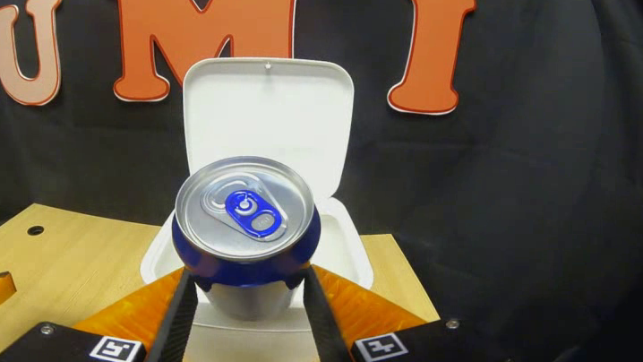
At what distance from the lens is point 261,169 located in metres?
0.109

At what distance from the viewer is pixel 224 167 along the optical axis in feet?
0.350

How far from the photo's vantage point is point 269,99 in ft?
0.965

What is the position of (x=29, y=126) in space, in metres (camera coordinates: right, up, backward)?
(-0.663, 0.124, -0.392)

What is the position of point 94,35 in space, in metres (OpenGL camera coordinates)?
(-0.379, 0.286, -0.319)

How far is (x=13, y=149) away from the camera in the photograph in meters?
0.392

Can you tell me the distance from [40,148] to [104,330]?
2.298ft

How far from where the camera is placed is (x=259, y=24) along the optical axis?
0.366m

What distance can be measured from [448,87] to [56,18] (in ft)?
2.501

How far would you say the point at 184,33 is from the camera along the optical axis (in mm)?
354

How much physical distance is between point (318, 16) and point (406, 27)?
0.494 ft

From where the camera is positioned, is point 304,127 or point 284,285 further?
point 304,127

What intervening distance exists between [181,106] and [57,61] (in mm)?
296

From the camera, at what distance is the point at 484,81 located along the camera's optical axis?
478mm

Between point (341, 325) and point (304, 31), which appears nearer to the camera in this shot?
point (341, 325)

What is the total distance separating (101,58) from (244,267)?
1.694 feet

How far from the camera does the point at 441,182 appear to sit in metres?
0.627

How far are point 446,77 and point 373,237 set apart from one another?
1.430 feet

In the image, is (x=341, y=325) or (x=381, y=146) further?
(x=381, y=146)

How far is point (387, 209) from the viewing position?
652 millimetres

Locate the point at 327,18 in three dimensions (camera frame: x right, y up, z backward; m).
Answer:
(0.025, 0.278, -0.379)
